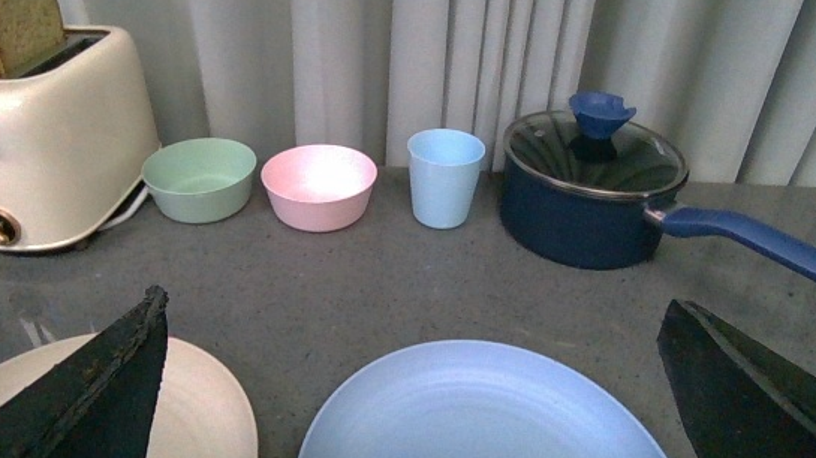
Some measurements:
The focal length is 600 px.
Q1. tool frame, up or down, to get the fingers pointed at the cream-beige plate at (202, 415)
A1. down

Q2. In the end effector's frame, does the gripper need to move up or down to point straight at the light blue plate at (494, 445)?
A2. down

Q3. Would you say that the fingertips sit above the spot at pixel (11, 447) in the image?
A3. yes

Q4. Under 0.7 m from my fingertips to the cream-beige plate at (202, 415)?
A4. yes

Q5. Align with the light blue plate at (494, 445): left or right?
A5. right

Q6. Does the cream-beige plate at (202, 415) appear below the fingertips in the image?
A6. yes

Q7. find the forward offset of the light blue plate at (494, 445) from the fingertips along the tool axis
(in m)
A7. 0.172

